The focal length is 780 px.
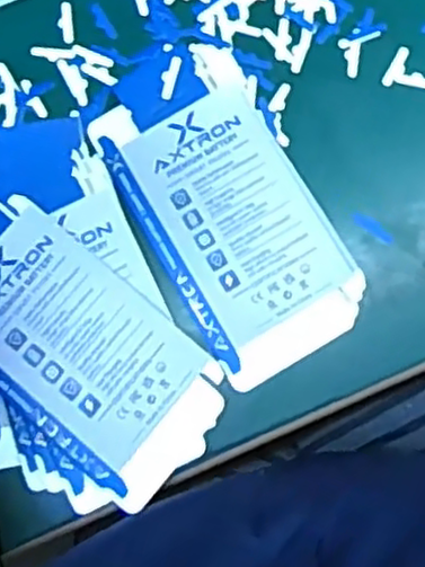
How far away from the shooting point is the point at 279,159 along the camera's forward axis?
1.462ft

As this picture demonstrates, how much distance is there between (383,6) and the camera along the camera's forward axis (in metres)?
0.459

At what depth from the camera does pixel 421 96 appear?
1.490 feet

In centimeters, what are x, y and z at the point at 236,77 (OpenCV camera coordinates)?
(1.4, -12.2, 45.3)

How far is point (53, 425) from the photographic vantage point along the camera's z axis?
43.0 centimetres

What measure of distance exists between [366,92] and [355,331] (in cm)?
14.1

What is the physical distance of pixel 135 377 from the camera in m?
0.430

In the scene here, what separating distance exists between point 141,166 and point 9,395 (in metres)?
0.145

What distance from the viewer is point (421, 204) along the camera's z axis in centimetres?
44.6

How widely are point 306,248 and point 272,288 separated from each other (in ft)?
0.095

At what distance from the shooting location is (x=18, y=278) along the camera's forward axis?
0.436 meters

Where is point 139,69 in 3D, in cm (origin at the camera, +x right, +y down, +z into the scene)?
(-4.4, -12.8, 45.8)

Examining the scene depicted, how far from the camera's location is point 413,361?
1.438 feet

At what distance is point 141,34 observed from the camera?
1.516 ft

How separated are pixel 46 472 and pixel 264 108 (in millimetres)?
236

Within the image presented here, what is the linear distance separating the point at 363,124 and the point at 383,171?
31 millimetres

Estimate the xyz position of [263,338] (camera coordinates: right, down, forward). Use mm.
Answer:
(28, 30, 435)
